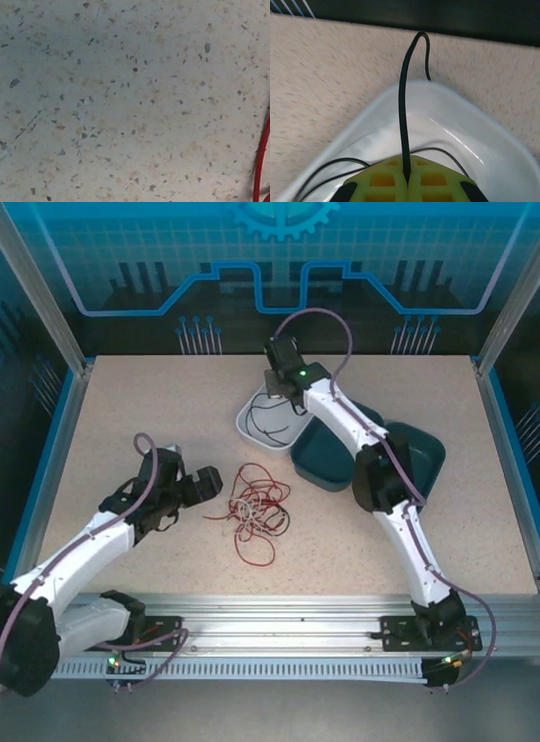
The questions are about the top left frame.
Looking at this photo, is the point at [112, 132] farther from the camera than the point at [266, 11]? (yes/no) no
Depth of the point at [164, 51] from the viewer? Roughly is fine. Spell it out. two hundred five millimetres
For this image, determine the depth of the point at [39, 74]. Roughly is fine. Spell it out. one hundred eighty-nine millimetres
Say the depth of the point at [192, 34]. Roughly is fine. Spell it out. two hundred ten millimetres
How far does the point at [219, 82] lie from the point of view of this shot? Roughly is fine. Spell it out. two hundred ten millimetres
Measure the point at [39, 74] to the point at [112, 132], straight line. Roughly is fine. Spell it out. forty-one millimetres
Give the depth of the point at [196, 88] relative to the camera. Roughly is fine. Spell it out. two hundred six millimetres
